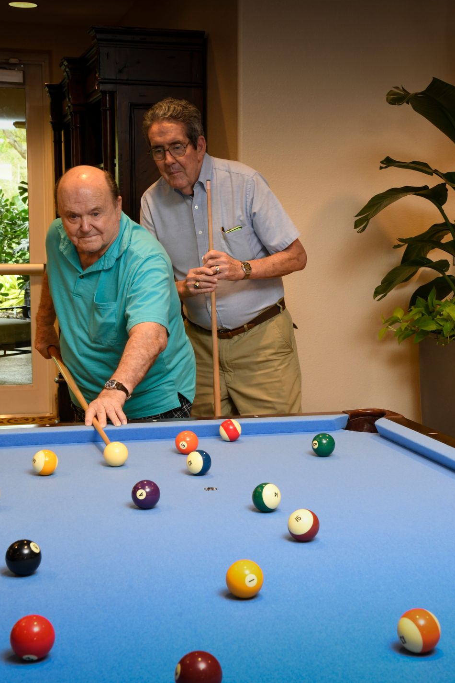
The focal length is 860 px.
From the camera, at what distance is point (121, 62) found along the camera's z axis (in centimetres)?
362

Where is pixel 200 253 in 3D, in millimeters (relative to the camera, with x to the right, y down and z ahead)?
(-92, -303, 2972)

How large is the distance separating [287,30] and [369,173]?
657mm

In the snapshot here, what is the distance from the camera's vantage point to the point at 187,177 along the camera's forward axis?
112 inches

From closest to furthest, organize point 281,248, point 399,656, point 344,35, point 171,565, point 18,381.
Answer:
point 399,656 → point 171,565 → point 281,248 → point 344,35 → point 18,381

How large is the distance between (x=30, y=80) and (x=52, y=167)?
598 mm

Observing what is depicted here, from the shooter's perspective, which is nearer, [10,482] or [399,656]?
[399,656]

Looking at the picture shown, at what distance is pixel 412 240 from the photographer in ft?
10.7

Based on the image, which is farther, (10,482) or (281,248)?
(281,248)

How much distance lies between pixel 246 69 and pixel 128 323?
1589 millimetres

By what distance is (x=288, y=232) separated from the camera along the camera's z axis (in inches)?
115

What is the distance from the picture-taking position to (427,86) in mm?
3537

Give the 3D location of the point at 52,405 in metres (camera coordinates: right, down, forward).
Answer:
(-1.20, 0.44, 5.89)

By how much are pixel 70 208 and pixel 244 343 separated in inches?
38.9

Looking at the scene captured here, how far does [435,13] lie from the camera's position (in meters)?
3.57

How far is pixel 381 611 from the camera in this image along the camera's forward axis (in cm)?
98

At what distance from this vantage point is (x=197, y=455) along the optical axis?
1619 mm

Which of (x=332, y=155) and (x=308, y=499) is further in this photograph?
(x=332, y=155)

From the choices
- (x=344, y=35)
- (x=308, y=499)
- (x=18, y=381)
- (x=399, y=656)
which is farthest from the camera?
(x=18, y=381)

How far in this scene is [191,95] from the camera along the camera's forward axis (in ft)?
12.2

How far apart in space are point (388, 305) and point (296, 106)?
0.91 meters

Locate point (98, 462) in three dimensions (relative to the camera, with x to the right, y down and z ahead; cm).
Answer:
(-26, 25, 175)

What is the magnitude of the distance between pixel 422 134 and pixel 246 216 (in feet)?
3.59
